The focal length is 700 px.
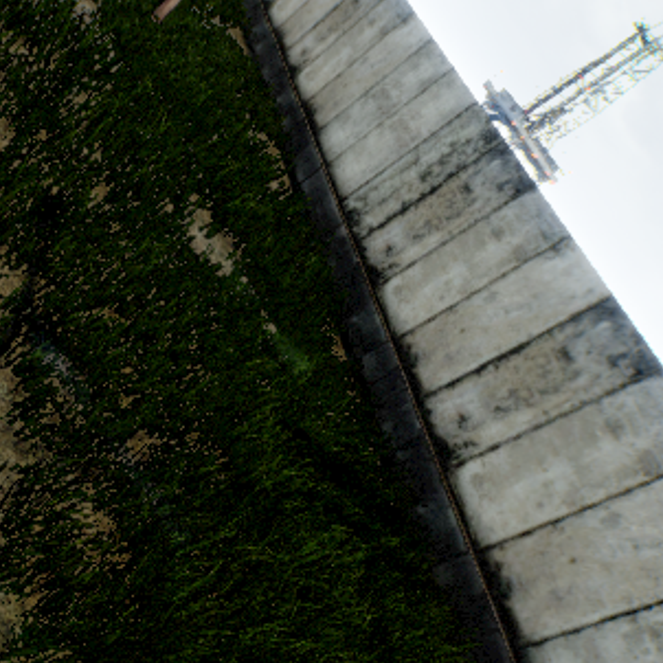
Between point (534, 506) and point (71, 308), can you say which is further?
point (534, 506)

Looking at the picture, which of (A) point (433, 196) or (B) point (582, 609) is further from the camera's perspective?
(A) point (433, 196)

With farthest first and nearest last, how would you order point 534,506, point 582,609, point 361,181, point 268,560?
point 361,181
point 534,506
point 582,609
point 268,560

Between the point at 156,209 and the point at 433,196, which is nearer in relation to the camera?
the point at 156,209

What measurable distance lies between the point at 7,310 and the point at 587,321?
25.1 feet

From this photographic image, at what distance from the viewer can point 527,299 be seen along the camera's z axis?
35.7 feet

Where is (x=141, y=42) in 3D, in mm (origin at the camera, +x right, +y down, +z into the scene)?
(-3245, -4870, 11616)

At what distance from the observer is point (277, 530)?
6.63 metres

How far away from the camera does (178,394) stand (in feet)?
21.8

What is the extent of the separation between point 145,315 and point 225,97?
830 centimetres

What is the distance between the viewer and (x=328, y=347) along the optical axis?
11.2 metres

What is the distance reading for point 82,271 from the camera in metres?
6.44

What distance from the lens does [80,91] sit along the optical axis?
27.1 feet

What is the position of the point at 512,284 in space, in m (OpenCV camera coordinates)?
(2.54, -0.68, 11.16)

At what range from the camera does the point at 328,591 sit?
6.53 m

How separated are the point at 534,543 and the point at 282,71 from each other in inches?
509

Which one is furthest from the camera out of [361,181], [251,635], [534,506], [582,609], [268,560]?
[361,181]

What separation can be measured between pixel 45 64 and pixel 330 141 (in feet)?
26.0

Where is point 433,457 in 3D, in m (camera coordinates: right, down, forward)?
(1.35, 1.81, 10.44)

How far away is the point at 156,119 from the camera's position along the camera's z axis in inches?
364

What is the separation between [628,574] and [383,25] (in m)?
12.3

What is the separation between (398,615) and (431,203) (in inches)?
292

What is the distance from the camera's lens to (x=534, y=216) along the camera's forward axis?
1152cm
